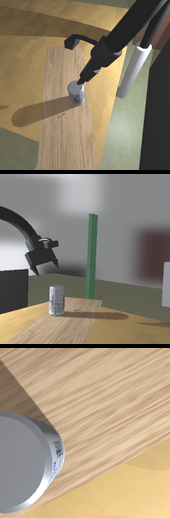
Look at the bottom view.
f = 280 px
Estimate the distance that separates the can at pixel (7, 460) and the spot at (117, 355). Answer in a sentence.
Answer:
distance from the can at pixel (7, 460) to the spot at (117, 355) is roughly 17.8 cm
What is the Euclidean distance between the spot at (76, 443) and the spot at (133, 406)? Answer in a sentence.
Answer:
The segment joining the spot at (76, 443) and the spot at (133, 406) has a length of 7.1 cm.
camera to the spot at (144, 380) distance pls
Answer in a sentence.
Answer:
Relative to the camera, the spot at (144, 380) sits at a depth of 28.6 cm.
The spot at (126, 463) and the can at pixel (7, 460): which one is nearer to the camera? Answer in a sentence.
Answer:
Out of the spot at (126, 463) and the can at pixel (7, 460), closest to the camera is the can at pixel (7, 460).
